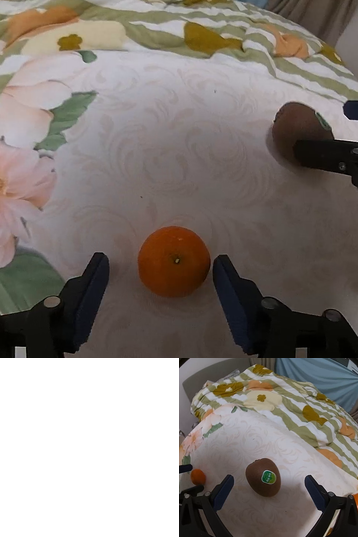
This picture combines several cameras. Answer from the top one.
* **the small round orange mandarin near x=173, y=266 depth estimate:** 10 cm
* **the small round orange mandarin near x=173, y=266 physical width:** 4 cm
